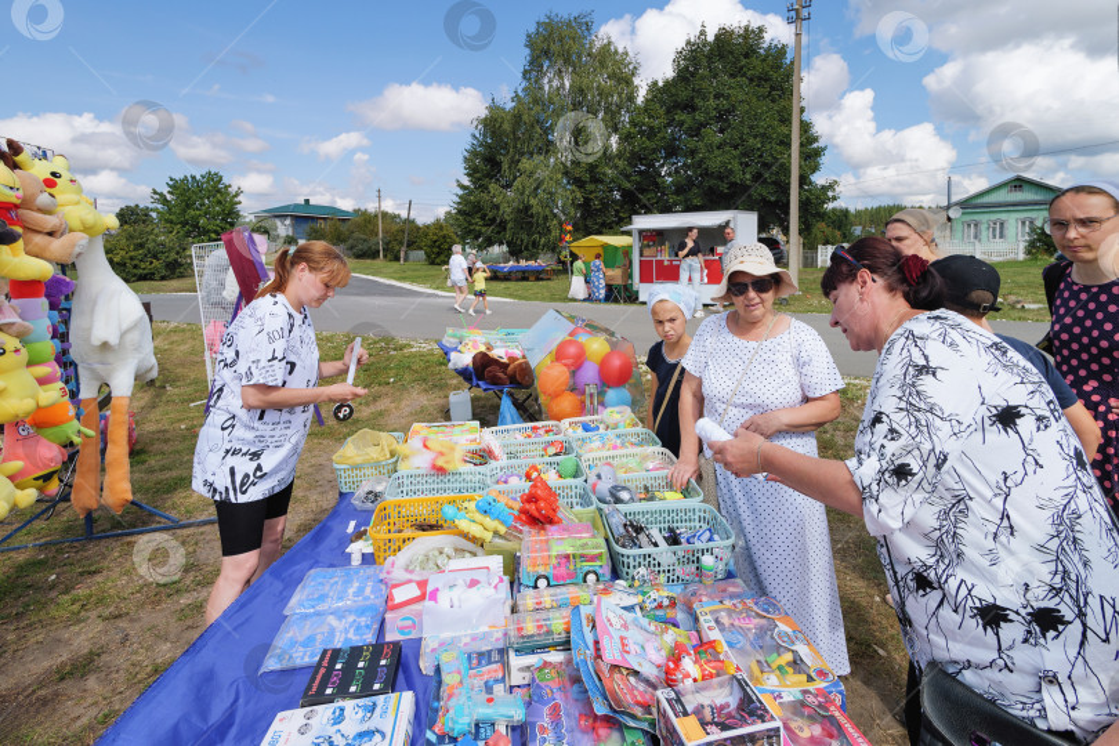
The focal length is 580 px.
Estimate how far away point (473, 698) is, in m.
1.363
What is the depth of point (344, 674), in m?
1.484
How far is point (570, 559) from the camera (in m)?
1.828
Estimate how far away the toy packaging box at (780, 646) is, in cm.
148.4
